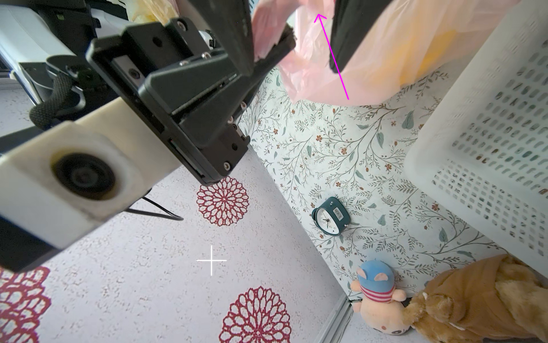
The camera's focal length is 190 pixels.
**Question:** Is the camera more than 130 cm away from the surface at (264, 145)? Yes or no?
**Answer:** No.

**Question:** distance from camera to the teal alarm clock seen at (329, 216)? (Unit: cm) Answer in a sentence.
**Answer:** It's 49.2 cm away.

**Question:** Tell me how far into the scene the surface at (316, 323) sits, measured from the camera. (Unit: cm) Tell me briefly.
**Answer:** 61.8 cm from the camera.

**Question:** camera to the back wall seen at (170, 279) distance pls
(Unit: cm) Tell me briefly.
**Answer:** Roughly 46.8 cm from the viewpoint.

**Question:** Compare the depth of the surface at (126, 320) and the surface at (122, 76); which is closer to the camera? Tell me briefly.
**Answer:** The surface at (122, 76), it seems.

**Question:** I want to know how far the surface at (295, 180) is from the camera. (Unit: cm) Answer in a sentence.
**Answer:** That's 60.5 cm.

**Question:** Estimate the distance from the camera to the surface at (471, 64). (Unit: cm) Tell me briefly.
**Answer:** 21.6 cm from the camera.

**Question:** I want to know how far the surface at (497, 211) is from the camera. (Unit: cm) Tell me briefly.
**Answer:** Around 25.8 cm.

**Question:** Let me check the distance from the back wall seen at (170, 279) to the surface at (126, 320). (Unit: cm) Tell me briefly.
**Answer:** Around 9.6 cm, point to point.

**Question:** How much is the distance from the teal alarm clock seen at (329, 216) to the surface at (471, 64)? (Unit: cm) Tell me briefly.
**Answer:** Somewhere around 36.6 cm.

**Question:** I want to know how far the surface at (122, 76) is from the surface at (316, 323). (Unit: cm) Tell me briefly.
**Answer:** ~74.2 cm

